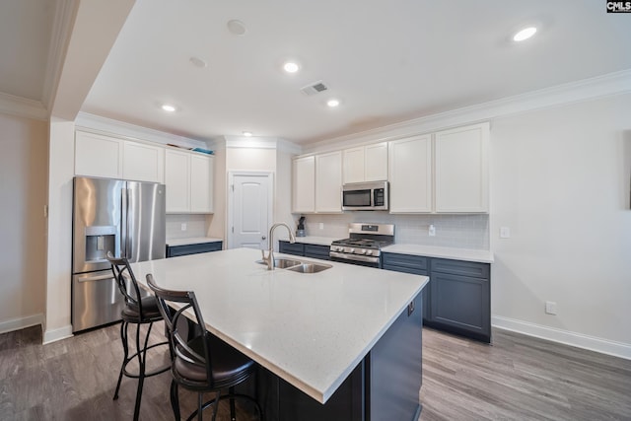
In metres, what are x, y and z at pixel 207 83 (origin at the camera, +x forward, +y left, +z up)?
(2.46, 1.08, 1.27)

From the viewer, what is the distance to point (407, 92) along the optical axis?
2.63 meters

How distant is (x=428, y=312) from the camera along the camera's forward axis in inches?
112

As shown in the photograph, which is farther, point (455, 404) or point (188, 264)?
point (188, 264)

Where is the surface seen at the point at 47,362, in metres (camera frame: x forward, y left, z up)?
(2.21, 2.40, -1.36)

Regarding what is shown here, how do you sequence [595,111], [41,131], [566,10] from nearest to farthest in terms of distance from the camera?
[566,10] < [595,111] < [41,131]

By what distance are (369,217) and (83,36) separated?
3545mm

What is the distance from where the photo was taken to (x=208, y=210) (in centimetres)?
425

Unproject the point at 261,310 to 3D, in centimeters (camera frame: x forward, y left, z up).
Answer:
(121, 26, -49)

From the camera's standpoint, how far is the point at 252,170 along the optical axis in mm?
4207

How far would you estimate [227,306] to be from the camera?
125 centimetres

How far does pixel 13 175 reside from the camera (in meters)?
2.84

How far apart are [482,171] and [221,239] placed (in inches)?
151

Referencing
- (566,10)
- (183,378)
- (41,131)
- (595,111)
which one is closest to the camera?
(183,378)

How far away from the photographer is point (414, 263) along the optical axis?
293 centimetres

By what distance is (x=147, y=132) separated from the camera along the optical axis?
3.76 meters

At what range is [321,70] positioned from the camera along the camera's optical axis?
2.24 m

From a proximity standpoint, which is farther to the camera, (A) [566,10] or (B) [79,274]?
(B) [79,274]

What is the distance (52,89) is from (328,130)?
10.3 ft

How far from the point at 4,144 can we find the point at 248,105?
2.77 metres

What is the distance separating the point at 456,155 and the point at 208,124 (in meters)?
3.38

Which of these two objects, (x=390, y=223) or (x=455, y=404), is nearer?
(x=455, y=404)

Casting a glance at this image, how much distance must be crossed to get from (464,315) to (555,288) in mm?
989
